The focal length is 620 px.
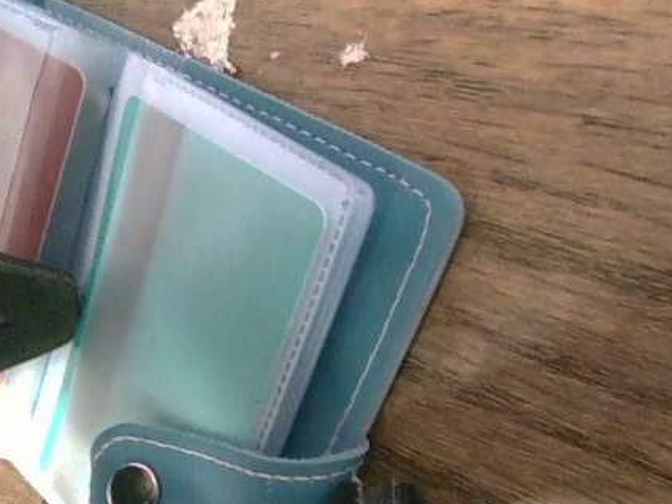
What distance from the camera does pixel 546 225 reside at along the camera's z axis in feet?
0.267

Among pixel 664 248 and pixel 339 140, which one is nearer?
pixel 664 248

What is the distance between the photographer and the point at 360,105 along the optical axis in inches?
3.80

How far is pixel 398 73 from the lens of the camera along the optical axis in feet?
0.304

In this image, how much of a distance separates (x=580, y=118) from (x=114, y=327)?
8.8 centimetres

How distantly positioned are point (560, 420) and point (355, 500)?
0.030m

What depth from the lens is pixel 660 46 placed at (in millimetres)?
74

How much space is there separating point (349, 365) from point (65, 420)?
70 millimetres

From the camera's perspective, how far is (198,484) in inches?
3.69

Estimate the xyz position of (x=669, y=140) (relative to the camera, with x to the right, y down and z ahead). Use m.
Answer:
(0.040, -0.013, 0.073)

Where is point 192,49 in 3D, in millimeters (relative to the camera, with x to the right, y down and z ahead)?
(-26, -36, 115)

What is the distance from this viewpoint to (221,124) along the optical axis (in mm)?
100

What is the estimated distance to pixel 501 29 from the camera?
0.276ft

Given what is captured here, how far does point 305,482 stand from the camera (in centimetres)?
8.8

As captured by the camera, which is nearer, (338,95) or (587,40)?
(587,40)

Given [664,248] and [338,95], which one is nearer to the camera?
[664,248]

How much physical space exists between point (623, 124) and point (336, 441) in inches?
2.37

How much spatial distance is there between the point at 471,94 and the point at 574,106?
14mm

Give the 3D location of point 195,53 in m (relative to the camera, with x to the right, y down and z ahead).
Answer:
(-0.025, -0.036, 0.115)

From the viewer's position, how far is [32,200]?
0.406 ft

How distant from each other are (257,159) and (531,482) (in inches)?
2.43
